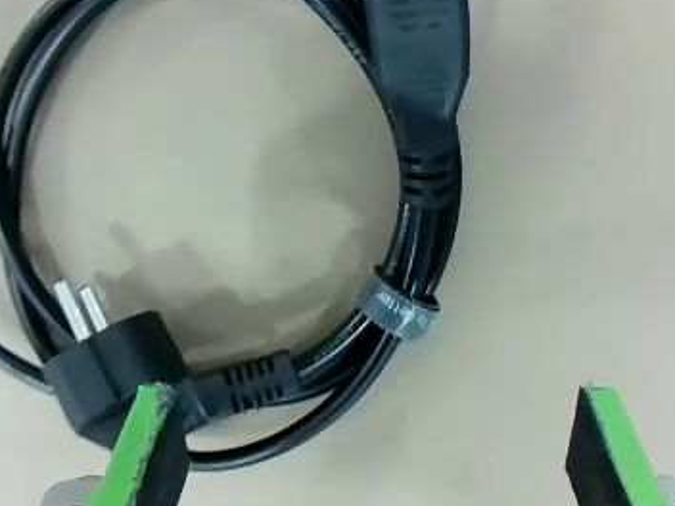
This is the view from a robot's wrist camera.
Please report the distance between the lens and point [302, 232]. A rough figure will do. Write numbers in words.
Twenty centimetres
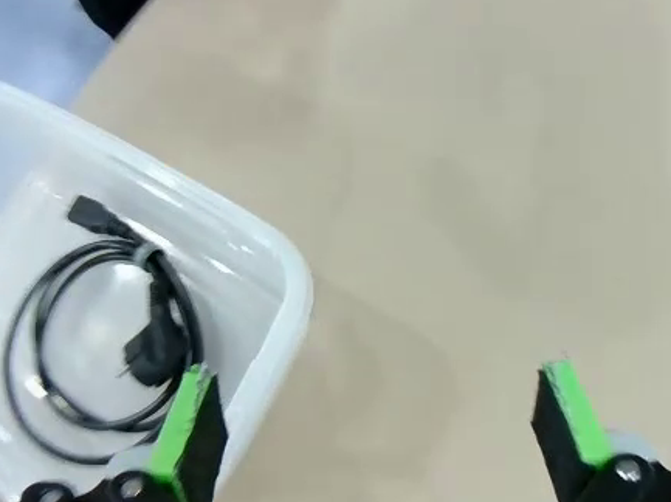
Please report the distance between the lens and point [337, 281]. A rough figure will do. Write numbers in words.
Thirty-nine centimetres
